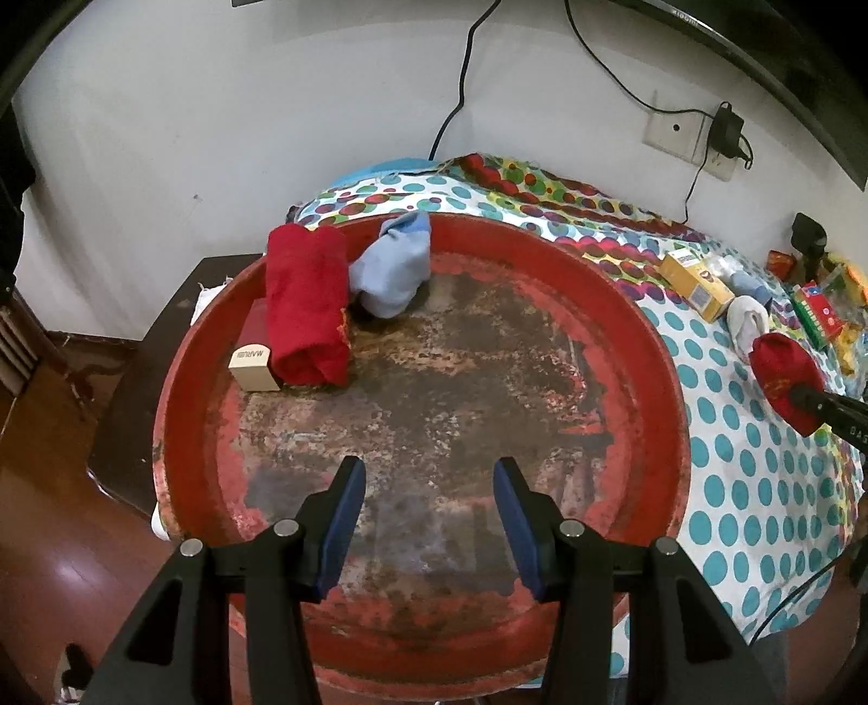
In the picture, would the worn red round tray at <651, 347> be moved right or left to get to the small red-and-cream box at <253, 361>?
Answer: Left
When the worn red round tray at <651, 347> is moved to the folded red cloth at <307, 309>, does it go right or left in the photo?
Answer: Left
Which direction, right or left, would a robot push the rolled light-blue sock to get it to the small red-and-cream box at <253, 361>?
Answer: Left
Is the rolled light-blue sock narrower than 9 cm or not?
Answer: Yes
